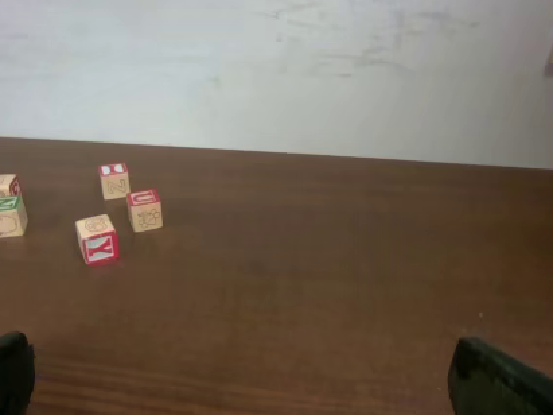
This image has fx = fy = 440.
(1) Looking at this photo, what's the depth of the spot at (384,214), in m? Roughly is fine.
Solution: 0.50 metres.
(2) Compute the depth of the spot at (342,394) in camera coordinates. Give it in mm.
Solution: 296 millimetres.
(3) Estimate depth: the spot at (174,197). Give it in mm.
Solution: 502 millimetres.
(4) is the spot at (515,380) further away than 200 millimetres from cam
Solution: Nope.
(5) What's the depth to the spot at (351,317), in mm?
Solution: 358 millimetres.
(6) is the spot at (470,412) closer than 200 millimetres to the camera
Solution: Yep.
